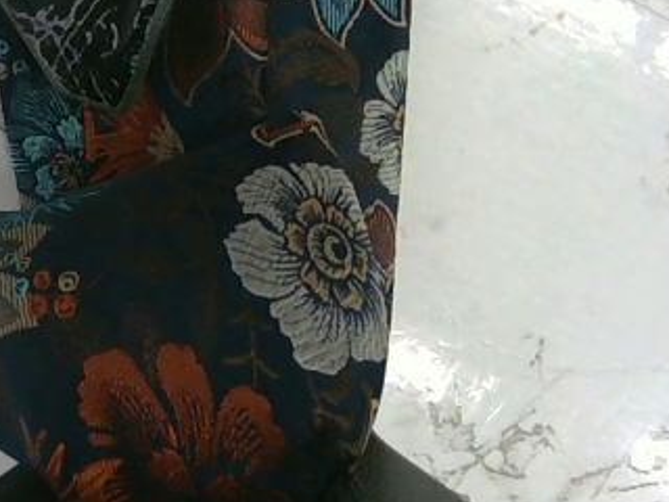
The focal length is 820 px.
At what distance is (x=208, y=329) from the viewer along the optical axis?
3.86 inches

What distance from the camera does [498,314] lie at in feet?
0.530

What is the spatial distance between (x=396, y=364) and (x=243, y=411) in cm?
6.5

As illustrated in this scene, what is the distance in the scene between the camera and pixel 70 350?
96 millimetres

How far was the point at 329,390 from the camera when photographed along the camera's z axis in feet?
0.337

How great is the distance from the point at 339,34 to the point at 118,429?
2.98 inches

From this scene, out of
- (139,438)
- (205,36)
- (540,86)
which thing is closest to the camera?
(139,438)

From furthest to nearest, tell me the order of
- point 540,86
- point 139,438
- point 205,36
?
point 540,86
point 205,36
point 139,438

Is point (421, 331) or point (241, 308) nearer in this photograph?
point (241, 308)

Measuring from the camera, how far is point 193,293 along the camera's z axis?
0.098 metres

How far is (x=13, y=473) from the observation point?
93 mm

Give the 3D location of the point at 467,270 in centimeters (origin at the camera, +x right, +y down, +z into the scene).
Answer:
(2.4, 0.4, 15.8)

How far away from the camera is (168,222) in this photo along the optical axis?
0.102 m

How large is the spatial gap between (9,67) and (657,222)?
120mm

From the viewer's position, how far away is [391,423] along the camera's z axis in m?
0.163

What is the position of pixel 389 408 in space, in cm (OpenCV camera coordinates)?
(1.1, 3.1, 16.2)

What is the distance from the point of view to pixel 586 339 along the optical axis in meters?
0.166

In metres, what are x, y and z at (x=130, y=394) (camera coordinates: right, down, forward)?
(-0.024, 0.017, 0.096)

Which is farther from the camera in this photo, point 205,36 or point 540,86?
point 540,86

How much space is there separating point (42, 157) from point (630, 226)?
0.108 meters

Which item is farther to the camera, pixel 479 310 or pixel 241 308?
pixel 479 310

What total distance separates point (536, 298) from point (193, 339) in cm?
8.5
